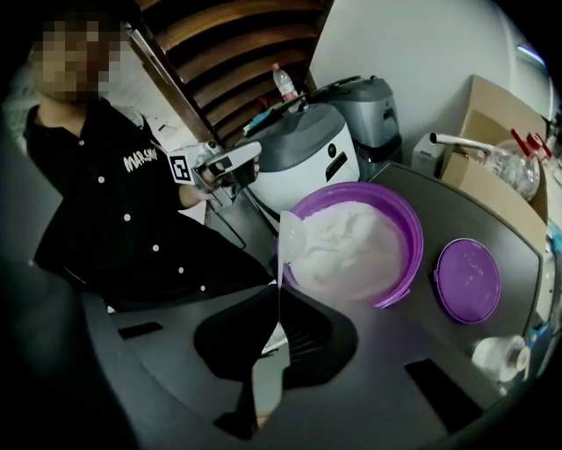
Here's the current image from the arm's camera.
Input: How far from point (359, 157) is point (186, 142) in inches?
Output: 61.1 inches
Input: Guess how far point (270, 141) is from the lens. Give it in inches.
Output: 15.5 inches
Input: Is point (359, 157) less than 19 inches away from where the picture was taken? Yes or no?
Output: no
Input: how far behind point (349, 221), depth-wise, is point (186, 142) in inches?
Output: 33.7 inches
